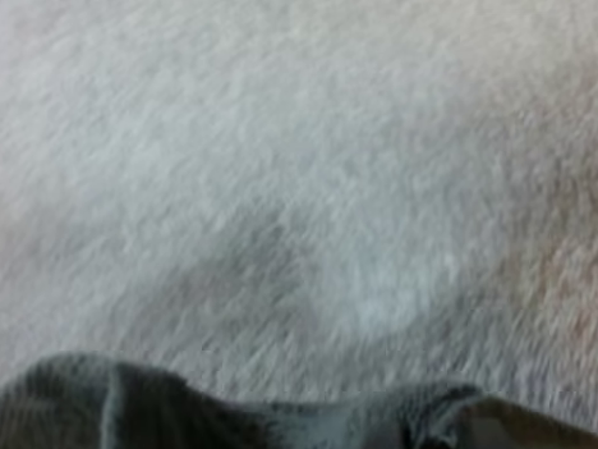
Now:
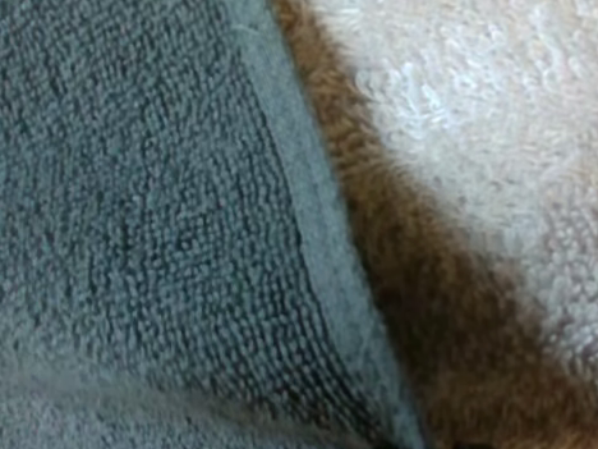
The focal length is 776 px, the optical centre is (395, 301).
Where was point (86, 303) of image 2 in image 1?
out of view
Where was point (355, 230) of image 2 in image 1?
out of view
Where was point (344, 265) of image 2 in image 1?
out of view
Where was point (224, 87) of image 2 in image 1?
out of view
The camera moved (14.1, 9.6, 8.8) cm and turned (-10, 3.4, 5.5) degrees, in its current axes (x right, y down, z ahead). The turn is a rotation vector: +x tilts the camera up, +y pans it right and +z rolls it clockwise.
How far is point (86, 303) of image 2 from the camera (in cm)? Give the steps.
Match in image 1: out of view, so can't triangulate
Estimated depth ≈ 14.6 cm
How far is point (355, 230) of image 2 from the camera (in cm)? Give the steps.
Match in image 1: out of view, so can't triangulate
Estimated depth ≈ 13.4 cm
